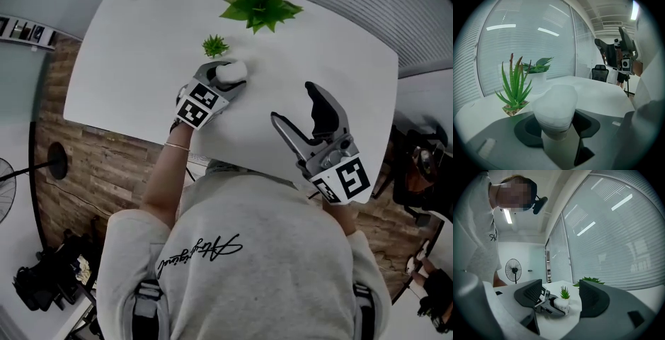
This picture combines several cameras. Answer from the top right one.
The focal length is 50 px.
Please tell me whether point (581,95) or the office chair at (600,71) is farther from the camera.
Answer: The office chair at (600,71) is further away.
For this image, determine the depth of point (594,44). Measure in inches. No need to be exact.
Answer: Its depth is about 53 inches.
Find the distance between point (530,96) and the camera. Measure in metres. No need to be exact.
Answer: Maybe 0.20 metres.
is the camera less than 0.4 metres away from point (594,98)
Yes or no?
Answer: Yes.
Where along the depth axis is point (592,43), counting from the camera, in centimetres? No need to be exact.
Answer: 123 centimetres or so.
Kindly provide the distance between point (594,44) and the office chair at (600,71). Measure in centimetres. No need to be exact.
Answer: About 116 centimetres.
